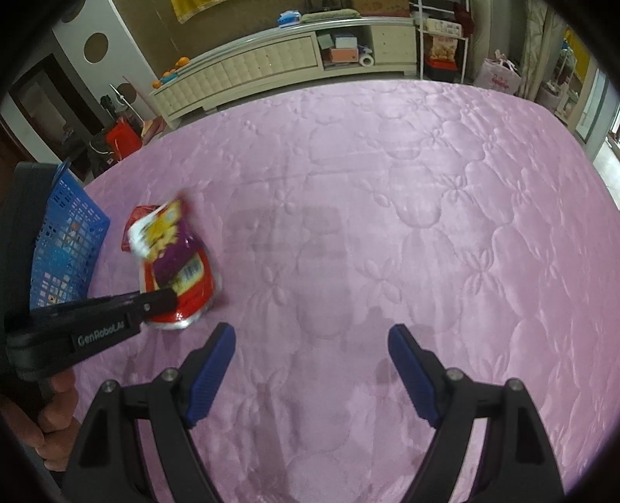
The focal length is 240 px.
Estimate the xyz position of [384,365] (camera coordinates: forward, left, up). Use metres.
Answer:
(0.124, -0.043, -0.059)

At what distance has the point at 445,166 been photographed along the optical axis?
0.174 meters

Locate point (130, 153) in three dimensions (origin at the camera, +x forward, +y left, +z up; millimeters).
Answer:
(1337, 1435, 869)

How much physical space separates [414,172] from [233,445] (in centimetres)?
25.0

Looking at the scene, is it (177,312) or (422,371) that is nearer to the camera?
(422,371)

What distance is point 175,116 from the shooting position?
1.212m

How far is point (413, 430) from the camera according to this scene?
10.2 cm

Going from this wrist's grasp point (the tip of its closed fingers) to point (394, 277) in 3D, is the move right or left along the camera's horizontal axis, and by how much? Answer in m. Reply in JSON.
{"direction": "right", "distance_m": 0.052}

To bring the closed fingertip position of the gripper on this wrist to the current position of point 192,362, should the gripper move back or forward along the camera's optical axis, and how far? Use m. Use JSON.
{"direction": "back", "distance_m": 0.054}

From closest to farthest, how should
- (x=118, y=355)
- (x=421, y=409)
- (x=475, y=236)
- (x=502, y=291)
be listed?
1. (x=421, y=409)
2. (x=502, y=291)
3. (x=475, y=236)
4. (x=118, y=355)

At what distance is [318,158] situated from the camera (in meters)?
0.208

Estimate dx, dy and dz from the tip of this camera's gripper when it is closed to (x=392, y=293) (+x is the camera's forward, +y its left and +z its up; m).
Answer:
(0.012, -0.050, 0.017)

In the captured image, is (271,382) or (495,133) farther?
(495,133)

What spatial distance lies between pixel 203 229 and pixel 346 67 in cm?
139.8

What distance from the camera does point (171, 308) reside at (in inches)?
5.81

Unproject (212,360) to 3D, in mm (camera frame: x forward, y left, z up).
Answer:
(80, 37, -38)

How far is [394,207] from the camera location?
168 mm

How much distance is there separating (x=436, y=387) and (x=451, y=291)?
0.278ft

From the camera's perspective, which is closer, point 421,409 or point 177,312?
point 421,409

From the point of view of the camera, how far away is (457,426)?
0.150ft

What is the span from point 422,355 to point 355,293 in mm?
69

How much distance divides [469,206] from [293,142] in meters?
0.181

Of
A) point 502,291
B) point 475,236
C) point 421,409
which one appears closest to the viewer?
point 421,409

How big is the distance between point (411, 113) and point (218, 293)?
0.889ft

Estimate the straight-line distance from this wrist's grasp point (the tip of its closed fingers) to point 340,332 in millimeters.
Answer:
20

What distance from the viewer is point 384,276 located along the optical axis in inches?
5.79

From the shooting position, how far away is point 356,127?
8.60 inches
